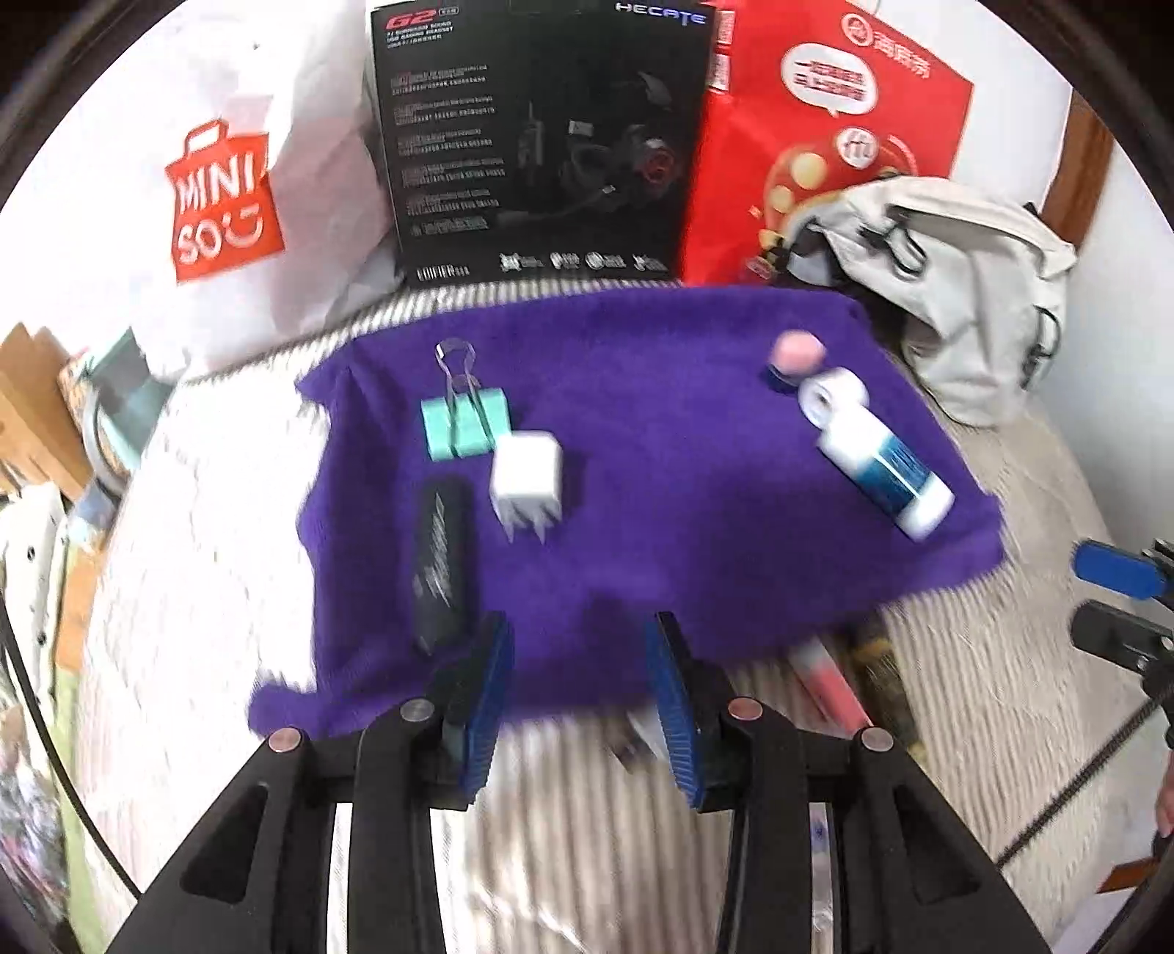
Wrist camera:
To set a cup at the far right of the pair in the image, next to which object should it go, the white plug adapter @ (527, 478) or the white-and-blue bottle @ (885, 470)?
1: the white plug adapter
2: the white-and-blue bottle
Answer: 2
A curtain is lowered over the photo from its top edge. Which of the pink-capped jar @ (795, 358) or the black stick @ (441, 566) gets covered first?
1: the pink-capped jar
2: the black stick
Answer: 1
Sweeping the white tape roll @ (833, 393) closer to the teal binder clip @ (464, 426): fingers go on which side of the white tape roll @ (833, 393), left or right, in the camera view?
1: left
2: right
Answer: 2
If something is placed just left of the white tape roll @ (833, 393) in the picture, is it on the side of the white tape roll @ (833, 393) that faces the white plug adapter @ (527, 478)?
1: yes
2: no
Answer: 1
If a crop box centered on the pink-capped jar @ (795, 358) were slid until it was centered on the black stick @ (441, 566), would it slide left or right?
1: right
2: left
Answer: 2
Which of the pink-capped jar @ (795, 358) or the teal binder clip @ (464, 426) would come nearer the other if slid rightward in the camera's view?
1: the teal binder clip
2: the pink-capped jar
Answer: 1
